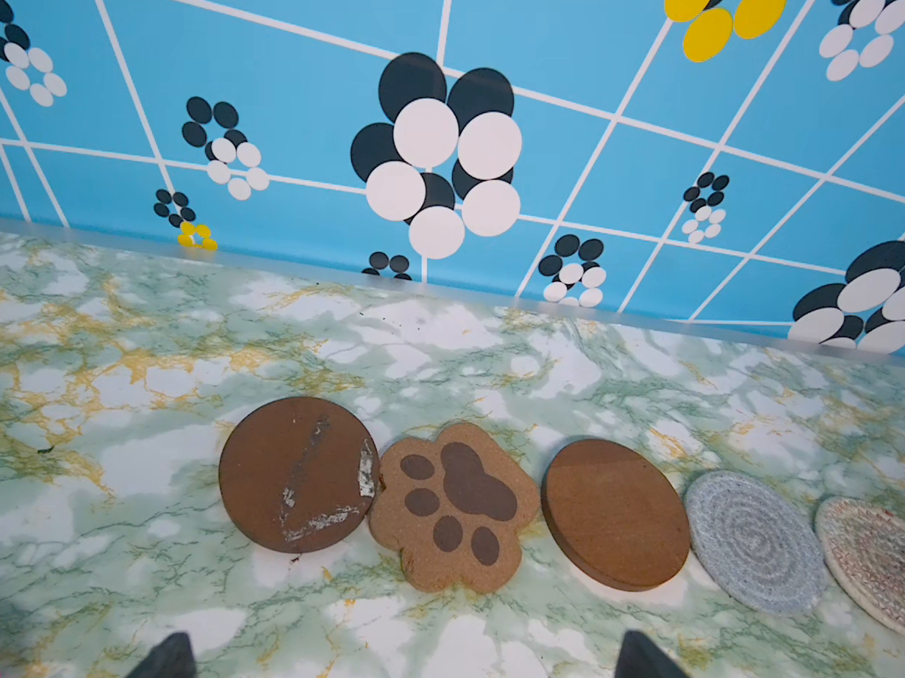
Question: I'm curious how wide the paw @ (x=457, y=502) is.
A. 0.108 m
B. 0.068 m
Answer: A

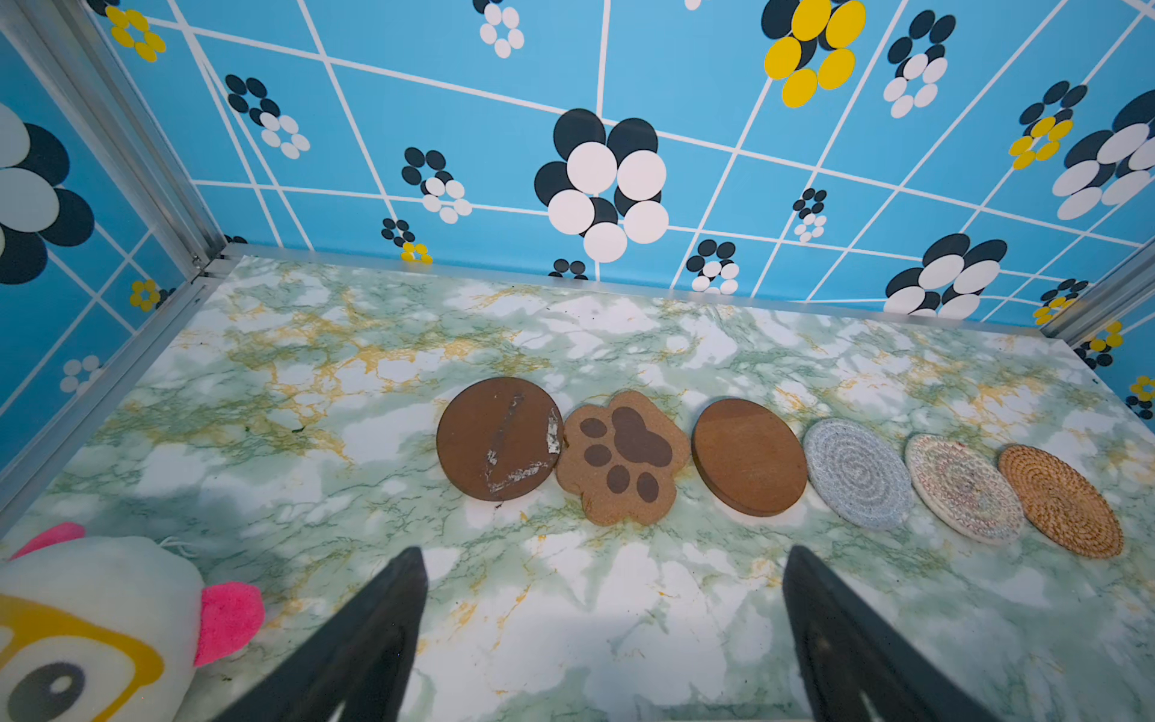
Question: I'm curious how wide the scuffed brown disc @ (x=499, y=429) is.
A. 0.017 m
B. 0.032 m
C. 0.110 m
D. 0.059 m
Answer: C

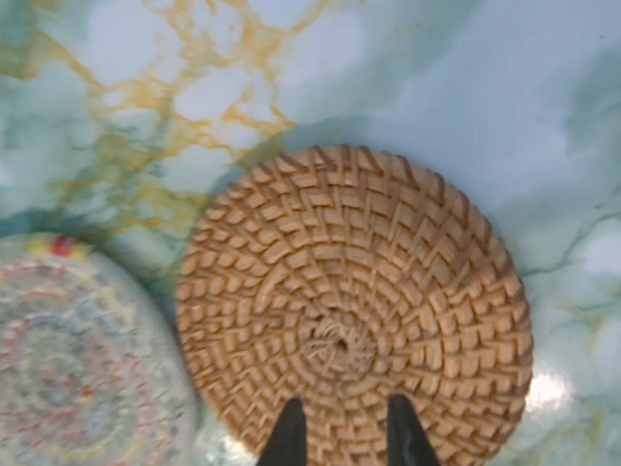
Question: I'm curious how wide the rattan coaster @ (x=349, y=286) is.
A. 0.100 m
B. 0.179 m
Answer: A

